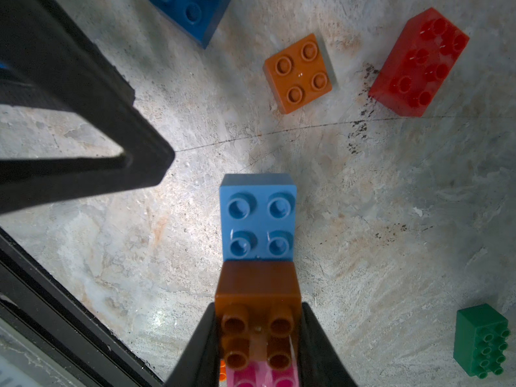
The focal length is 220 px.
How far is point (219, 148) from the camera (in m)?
0.157
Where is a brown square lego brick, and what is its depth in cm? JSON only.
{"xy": [257, 295], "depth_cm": 7.7}
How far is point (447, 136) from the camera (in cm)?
16.8
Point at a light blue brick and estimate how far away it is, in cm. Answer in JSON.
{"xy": [257, 198], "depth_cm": 8.9}
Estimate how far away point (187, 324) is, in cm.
20.3
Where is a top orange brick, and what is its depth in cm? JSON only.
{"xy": [296, 73], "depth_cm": 12.9}
